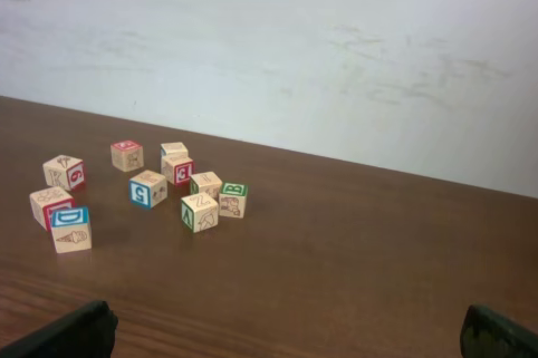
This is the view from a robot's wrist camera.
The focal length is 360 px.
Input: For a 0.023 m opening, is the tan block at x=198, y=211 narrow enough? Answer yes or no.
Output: No
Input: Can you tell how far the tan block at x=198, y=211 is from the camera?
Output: 386 mm
